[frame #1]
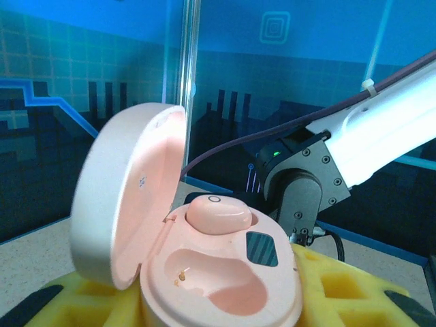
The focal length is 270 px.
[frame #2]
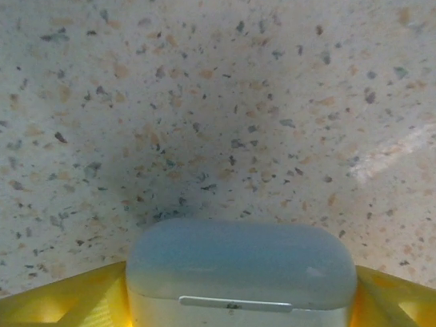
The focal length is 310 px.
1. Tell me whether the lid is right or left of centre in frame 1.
left
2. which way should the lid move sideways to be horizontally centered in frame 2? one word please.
left
